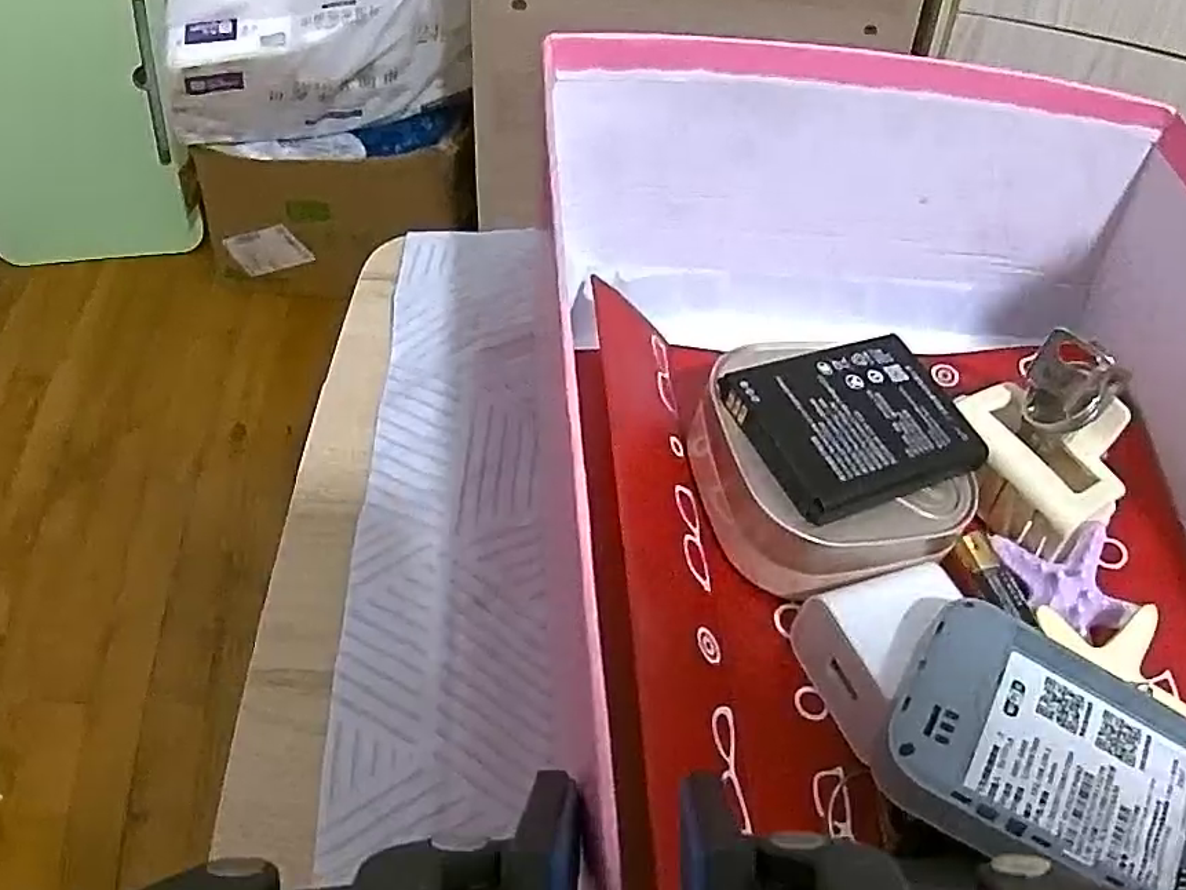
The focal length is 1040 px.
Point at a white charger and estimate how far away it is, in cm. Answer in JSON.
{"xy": [860, 634], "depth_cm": 25.0}
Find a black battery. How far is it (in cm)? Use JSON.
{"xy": [851, 429], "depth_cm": 27.7}
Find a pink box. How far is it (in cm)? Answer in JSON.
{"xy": [752, 186], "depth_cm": 31.2}
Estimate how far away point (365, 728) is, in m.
0.27
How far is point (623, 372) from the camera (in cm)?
29.6
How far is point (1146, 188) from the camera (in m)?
0.31
